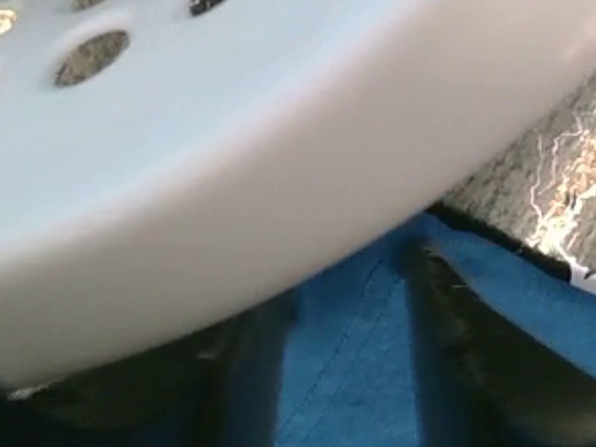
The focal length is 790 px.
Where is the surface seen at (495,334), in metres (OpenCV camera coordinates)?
(0.024, 0.013, 0.096)

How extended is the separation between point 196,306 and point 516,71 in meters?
0.03

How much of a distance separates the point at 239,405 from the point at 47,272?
0.04m

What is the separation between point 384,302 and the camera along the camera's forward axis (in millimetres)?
161

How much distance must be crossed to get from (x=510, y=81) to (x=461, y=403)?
0.04 meters

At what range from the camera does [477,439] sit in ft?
0.18

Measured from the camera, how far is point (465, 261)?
0.512 feet

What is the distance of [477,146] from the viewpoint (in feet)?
0.15

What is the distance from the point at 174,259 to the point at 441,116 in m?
0.02

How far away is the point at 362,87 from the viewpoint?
43 mm

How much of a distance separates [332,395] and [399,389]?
0.57 inches

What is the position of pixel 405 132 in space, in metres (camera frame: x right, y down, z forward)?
(0.006, -0.005, 0.045)

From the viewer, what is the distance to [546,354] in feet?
0.29

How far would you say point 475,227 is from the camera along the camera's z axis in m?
0.15

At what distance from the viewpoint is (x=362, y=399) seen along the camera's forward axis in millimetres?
174

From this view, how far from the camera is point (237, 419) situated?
7.8 cm

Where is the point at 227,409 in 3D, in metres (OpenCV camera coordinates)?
(-0.006, 0.017, 0.074)

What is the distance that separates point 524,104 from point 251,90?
0.63 inches
